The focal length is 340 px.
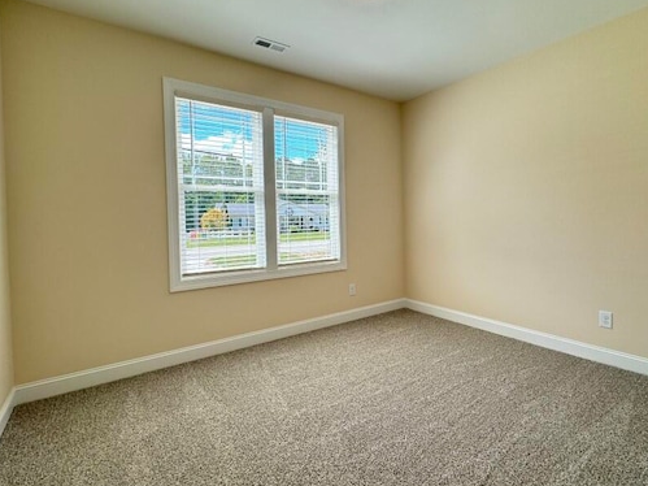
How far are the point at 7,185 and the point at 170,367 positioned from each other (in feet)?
5.50

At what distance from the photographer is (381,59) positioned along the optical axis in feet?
10.1

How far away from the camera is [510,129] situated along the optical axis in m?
3.07

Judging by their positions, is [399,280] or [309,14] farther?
[399,280]

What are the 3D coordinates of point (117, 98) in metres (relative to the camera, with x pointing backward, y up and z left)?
(-2.70, 1.09, 1.52)

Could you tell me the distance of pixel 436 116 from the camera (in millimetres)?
3795

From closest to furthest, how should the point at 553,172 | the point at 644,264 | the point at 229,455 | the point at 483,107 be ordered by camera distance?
the point at 229,455
the point at 644,264
the point at 553,172
the point at 483,107

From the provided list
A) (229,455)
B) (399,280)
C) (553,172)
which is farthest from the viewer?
(399,280)

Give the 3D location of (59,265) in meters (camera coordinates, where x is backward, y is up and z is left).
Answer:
(-2.58, -0.14, 1.79)

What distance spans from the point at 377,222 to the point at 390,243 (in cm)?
34

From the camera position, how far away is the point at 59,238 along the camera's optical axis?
257cm

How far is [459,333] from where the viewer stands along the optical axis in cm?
341

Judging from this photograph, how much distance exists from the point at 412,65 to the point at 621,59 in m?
1.66

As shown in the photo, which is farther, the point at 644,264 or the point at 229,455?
the point at 644,264

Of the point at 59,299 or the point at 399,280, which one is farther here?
the point at 399,280

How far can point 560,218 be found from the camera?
9.07 feet

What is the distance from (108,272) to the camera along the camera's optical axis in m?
2.74

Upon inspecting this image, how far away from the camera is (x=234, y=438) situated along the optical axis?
199 centimetres

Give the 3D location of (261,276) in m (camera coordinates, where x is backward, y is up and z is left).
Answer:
(-3.37, -0.30, 0.57)

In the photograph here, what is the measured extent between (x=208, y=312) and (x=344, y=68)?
8.55 feet

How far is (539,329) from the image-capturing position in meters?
2.99

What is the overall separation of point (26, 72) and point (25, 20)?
34cm

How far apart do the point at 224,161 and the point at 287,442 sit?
7.49 ft
